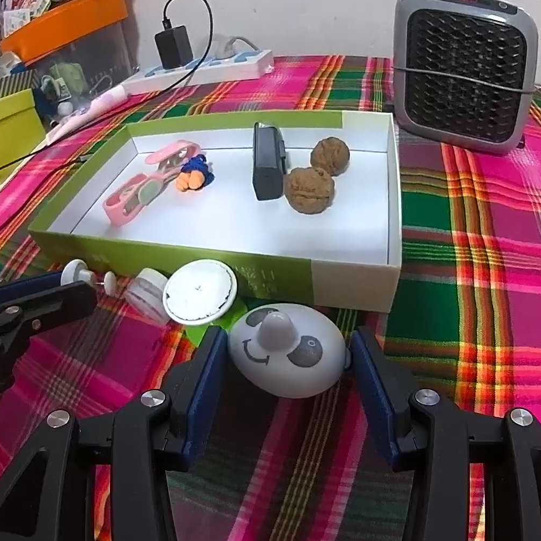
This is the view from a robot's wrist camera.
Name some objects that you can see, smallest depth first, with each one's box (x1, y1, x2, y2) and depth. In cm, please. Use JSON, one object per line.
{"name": "white round cap", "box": [162, 260, 237, 326], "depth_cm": 13.7}
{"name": "green white cardboard box", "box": [30, 110, 402, 313], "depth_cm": 18.0}
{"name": "pink plastic clip", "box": [102, 140, 201, 226], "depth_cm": 21.5}
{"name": "blue orange toy figurine", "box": [175, 154, 214, 191], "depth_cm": 23.2}
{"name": "white power strip", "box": [121, 50, 274, 96], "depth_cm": 39.5}
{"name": "black power adapter", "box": [154, 18, 193, 70], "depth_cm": 41.2}

